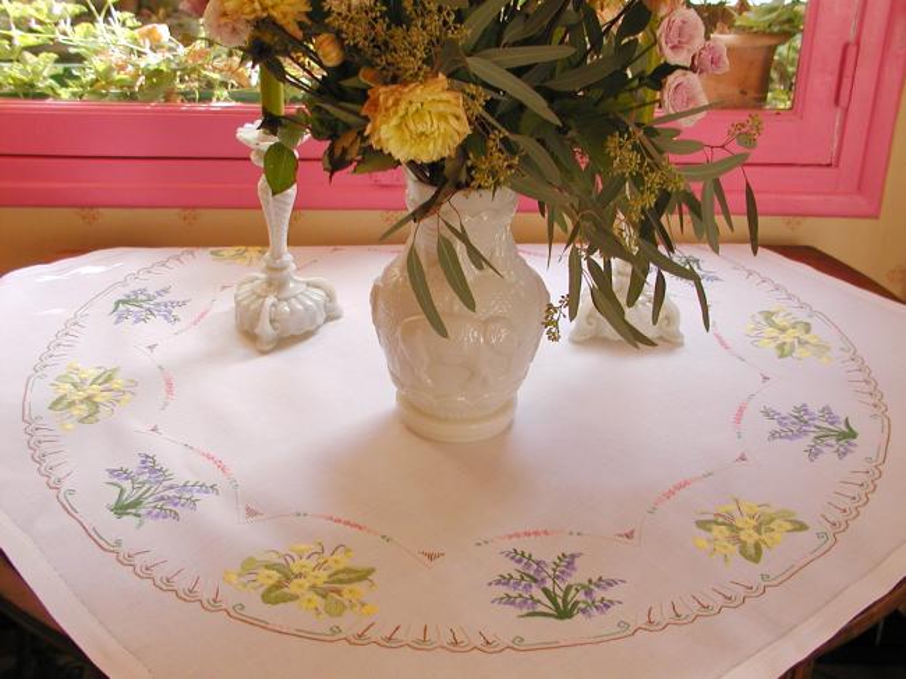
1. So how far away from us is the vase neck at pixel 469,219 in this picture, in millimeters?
Approximately 1455 mm.
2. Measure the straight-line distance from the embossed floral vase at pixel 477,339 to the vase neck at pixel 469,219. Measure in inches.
Approximately 4.5 in.
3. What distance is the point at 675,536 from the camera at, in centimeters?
About 141.7 cm.
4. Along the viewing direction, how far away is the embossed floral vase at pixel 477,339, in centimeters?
I'd estimate 148.0 cm.
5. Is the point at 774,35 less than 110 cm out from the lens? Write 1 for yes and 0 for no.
0
